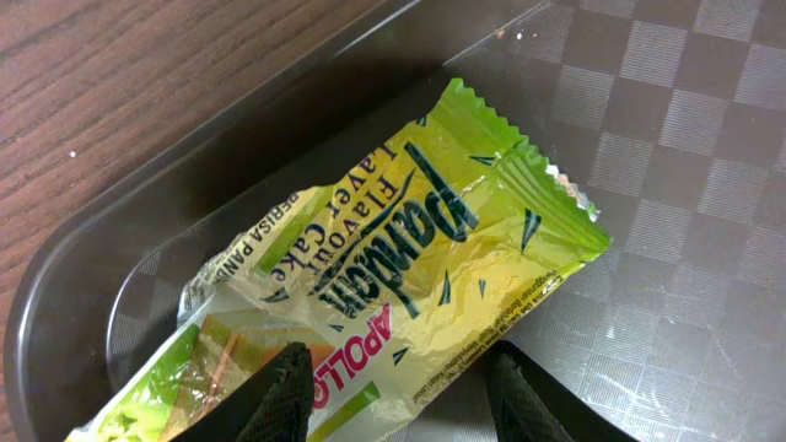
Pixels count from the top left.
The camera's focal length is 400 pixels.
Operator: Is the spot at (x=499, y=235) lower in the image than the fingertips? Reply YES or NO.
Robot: NO
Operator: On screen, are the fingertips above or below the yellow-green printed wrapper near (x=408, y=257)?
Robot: below
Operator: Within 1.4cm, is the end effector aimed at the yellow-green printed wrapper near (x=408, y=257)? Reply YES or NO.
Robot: NO
